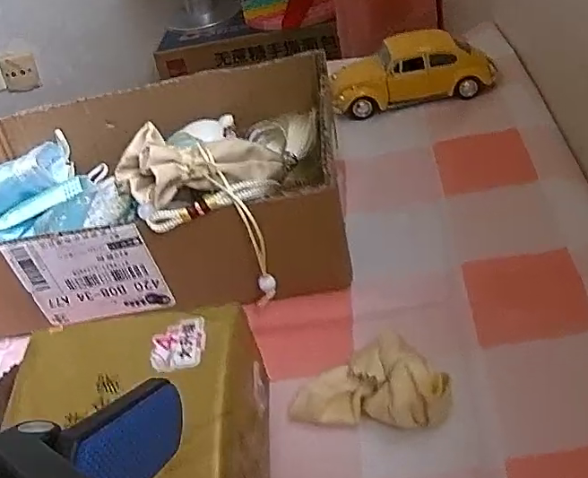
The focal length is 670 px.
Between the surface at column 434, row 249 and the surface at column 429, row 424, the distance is 0.108 m.
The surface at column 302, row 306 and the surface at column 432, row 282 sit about 0.064 m from each other.
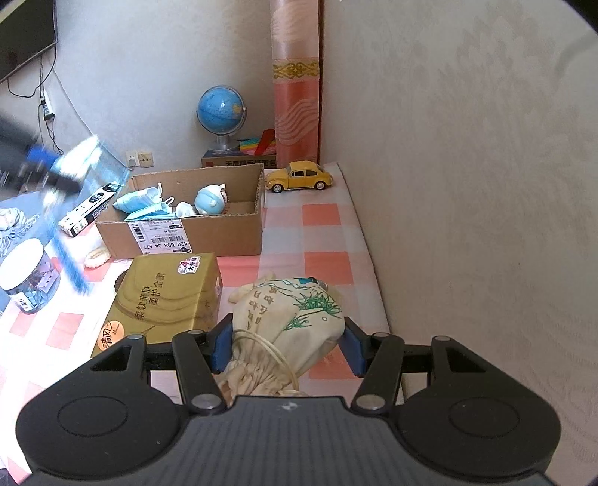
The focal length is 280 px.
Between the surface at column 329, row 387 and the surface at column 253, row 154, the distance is 0.987 m.
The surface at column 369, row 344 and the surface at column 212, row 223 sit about 0.247 m from each other.
